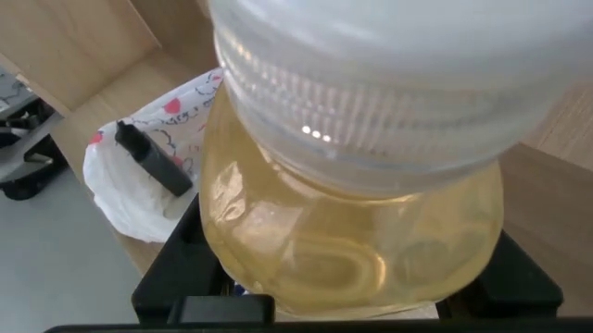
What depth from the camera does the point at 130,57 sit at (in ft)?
2.45

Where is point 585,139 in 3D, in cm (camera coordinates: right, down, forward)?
(32.6, -2.8, 33.6)

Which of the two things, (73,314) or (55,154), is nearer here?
(73,314)

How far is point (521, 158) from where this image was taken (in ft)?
1.33

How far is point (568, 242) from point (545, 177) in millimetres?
89

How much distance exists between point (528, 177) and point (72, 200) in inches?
68.36

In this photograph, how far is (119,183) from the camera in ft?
1.40

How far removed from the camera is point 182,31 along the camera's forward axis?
775 millimetres

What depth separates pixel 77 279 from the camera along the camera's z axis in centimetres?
117.5

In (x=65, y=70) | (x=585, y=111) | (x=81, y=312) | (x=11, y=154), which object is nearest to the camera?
(x=585, y=111)

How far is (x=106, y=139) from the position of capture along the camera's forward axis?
16.58 inches

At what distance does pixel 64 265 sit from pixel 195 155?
1.16m

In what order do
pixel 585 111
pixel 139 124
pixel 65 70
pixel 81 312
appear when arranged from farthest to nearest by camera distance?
pixel 81 312, pixel 65 70, pixel 139 124, pixel 585 111

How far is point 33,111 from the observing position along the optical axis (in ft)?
5.16

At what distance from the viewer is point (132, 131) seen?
41.2 centimetres

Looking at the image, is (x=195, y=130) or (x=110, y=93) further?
(x=110, y=93)

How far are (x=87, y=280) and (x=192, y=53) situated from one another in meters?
1.00

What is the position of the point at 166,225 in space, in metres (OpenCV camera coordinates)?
(-0.170, 0.080, 0.394)

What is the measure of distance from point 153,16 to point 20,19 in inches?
9.75

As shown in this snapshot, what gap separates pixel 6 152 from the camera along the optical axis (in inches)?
55.92

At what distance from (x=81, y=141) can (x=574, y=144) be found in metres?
0.86

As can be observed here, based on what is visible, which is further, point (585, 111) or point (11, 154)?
point (11, 154)

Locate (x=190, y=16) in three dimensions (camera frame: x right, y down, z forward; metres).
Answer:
(-0.269, -0.381, 0.767)
